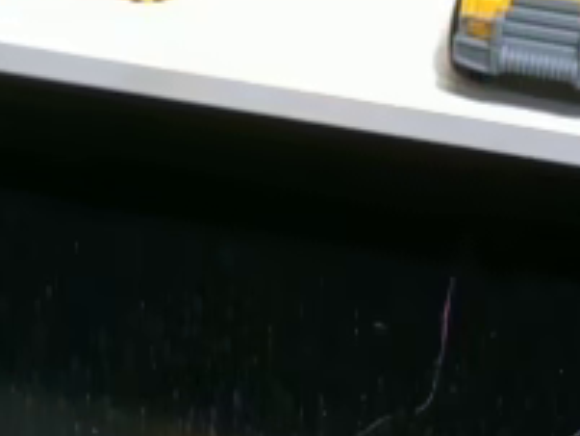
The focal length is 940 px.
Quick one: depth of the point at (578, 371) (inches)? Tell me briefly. Depth: 12.7 inches.
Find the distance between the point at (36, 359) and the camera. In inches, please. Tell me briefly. About 13.6 inches from the camera.
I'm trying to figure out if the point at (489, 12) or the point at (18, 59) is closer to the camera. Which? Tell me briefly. Going with the point at (489, 12).
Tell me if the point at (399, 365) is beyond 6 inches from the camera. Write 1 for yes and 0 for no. 1
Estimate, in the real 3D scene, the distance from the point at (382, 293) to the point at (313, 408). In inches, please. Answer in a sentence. The distance is about 2.6 inches.
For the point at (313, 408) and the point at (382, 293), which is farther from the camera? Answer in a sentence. The point at (382, 293) is the farther one.
